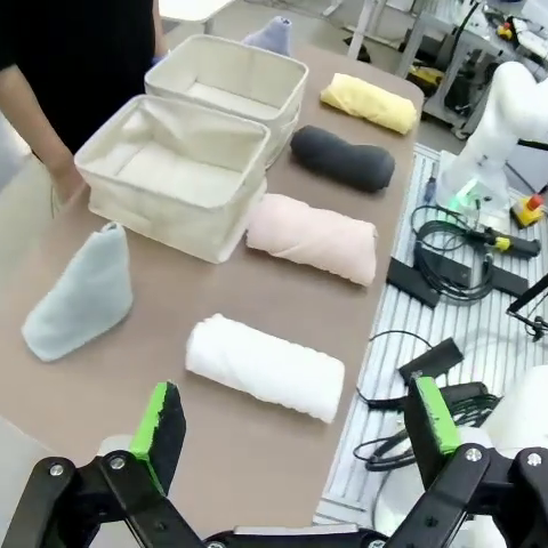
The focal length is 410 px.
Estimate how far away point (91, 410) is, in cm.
53.2
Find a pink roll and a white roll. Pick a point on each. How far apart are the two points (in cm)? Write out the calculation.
Pink roll: at (299, 233), depth ≈ 65.3 cm
White roll: at (248, 360), depth ≈ 53.8 cm
Offset across the image ≈ 19.3 cm
Depth offset = 65.3 - 53.8 = 11.5 cm
Straight-line distance = sqrt(offset across the image^2 + depth offset^2) = sqrt(19.3^2 + 11.5^2) = 22.5 cm
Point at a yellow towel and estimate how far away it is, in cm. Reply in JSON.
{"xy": [349, 94], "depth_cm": 89.5}
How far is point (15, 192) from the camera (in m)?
1.73
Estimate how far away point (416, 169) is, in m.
1.09
